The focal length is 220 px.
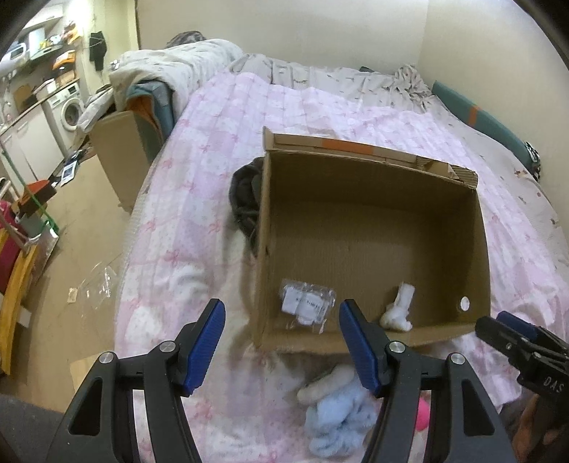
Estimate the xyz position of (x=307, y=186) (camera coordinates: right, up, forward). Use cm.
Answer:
(2.9, 5.5, 26.9)

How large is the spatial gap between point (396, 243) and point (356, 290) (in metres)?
0.094

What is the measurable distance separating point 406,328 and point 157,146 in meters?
0.580

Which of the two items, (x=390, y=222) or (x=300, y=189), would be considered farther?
(x=390, y=222)

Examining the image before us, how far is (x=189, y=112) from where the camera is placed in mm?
447

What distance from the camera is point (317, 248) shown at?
288 mm

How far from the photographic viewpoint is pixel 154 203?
1.123ft

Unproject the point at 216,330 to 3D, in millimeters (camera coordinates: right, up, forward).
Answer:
(-33, -47, 97)

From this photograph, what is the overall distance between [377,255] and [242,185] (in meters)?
0.221

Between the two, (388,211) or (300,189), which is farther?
(388,211)

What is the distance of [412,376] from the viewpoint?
0.054 metres

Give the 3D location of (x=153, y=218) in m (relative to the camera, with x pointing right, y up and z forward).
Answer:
(-0.218, 0.024, 0.329)

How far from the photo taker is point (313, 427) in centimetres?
14.9

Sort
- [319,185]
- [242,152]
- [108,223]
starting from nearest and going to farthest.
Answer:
[319,185] → [242,152] → [108,223]

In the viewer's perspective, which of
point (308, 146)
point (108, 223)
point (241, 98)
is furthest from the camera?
point (108, 223)

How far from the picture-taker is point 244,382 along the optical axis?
0.644 feet

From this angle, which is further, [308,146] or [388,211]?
[308,146]

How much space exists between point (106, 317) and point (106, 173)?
0.604 metres

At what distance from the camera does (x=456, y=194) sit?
240mm

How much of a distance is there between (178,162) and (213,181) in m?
0.084

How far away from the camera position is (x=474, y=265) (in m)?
0.216

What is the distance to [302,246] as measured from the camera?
288 millimetres

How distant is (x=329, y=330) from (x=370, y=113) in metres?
0.766
